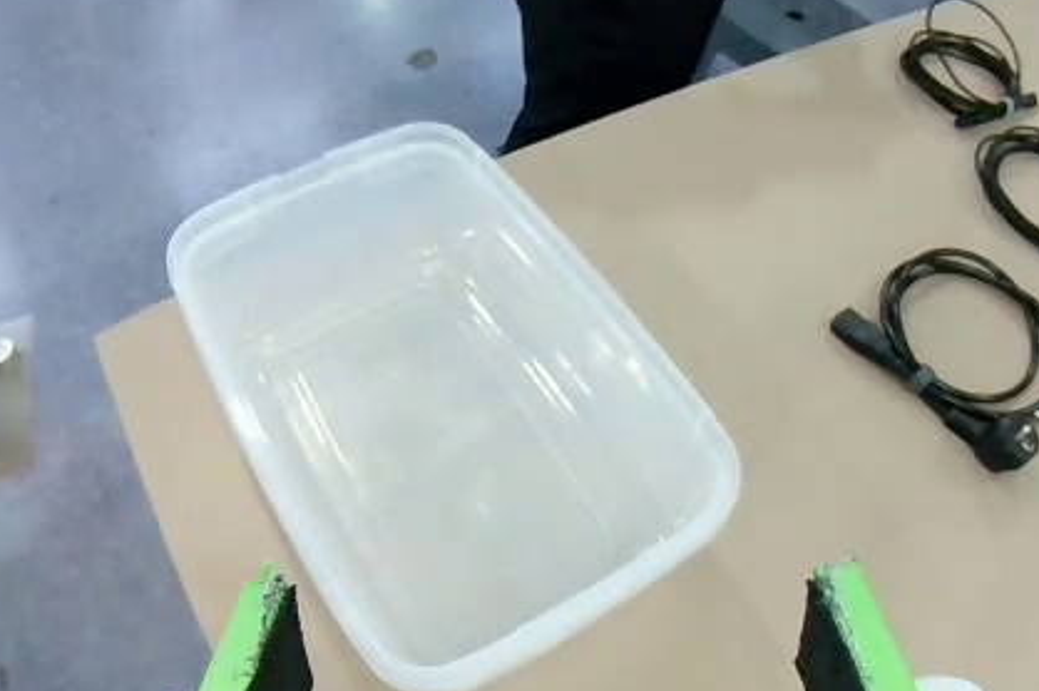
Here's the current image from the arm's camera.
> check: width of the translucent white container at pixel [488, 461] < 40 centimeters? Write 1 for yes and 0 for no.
1
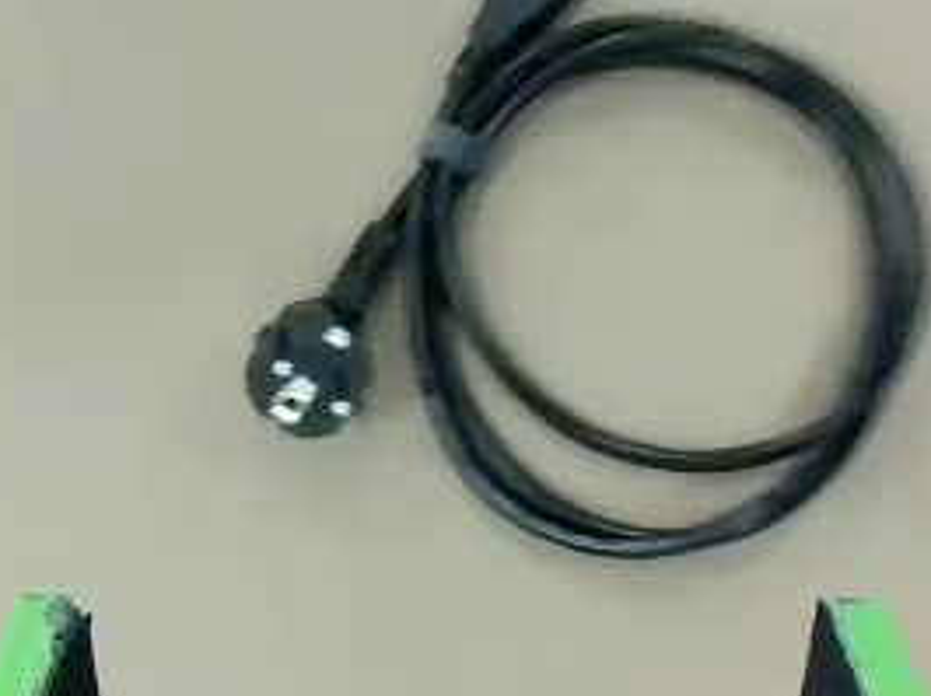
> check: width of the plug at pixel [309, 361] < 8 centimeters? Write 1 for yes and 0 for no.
1
